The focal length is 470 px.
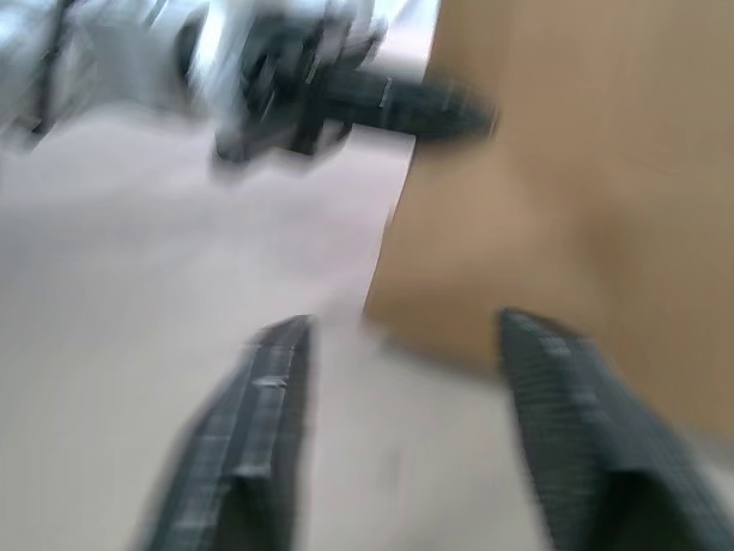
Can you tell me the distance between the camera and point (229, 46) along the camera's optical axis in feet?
0.612

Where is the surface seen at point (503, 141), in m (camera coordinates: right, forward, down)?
(0.050, 0.172, -0.049)

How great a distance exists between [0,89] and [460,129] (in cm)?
20.2

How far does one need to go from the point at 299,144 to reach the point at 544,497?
171mm

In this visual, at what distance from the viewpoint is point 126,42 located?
0.688 feet

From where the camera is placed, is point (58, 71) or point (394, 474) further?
point (58, 71)

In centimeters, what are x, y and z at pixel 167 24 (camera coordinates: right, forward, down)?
(-8.8, 20.3, -11.0)

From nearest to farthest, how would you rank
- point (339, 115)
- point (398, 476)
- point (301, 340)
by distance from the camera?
1. point (301, 340)
2. point (398, 476)
3. point (339, 115)

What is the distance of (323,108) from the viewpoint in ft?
0.626

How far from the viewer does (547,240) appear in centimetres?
16.3

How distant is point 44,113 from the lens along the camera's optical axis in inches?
8.72

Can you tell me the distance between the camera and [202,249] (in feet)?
0.824

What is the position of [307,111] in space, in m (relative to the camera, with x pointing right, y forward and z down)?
(-0.025, 0.193, -0.067)

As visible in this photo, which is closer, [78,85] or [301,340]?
[301,340]

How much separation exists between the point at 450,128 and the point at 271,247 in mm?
119

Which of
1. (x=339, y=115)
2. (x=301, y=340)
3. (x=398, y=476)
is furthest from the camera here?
(x=339, y=115)

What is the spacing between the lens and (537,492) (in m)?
0.078

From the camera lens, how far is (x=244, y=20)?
0.187m

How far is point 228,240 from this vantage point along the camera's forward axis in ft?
0.845

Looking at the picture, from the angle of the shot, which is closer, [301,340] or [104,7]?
[301,340]

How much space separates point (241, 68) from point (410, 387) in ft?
0.464

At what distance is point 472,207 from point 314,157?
7.9 cm
